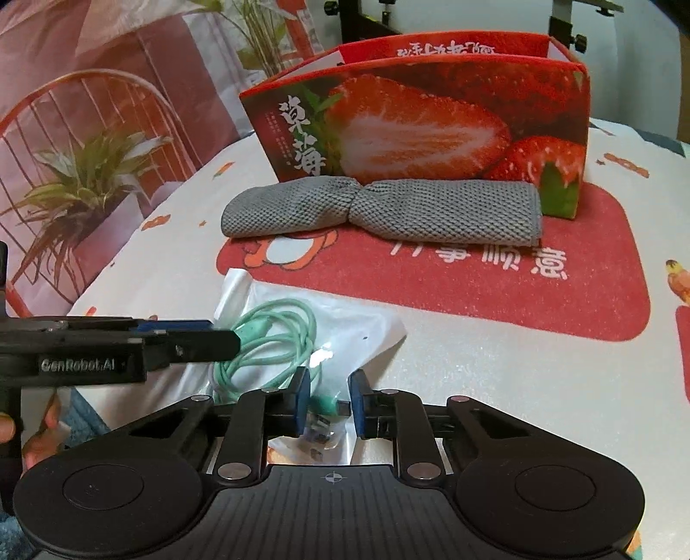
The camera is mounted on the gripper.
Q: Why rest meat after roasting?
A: Resting lets the juices settle back into the meat, so less runs out when it's sliced.
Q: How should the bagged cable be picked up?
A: Grip the bag gently and lift it slowly so the coiled cable doesn't snag or slip out.
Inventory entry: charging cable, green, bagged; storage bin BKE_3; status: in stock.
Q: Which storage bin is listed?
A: BKE_3
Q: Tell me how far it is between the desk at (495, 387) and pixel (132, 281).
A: 39.8 centimetres.
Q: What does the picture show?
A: A black gripper reaches toward a green cable in a clear plastic bag on a table, with a rolled grey cloth and a strawberry-printed box behind it.
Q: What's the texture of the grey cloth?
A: A fine, bumpy woven mesh
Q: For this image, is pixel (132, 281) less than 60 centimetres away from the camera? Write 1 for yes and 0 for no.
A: 1
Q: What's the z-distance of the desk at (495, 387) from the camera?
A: 15.1 centimetres.
